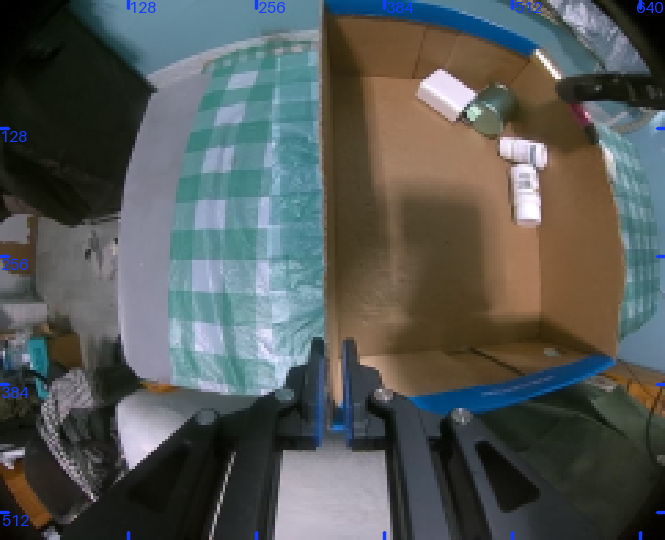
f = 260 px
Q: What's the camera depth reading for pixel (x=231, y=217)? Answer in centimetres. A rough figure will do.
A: Approx. 22 cm
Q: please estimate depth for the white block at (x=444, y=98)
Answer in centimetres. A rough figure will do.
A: Approx. 19 cm
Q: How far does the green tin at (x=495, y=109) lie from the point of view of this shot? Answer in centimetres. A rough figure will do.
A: Approx. 17 cm
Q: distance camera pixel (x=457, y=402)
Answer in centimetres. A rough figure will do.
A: Approx. 11 cm
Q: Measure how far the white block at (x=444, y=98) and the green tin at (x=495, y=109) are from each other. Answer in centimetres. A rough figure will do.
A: Approx. 5 cm
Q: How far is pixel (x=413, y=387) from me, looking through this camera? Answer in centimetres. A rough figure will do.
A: Approx. 14 cm
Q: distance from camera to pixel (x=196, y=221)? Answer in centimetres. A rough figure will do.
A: Approx. 22 cm
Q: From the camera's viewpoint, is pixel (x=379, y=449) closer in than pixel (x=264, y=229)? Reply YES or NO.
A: YES
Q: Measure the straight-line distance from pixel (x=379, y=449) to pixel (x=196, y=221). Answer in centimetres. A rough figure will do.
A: Approx. 24 cm
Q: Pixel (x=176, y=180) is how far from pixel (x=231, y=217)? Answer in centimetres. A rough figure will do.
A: Approx. 9 cm
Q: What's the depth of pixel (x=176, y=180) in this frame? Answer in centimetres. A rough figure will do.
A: Approx. 22 cm
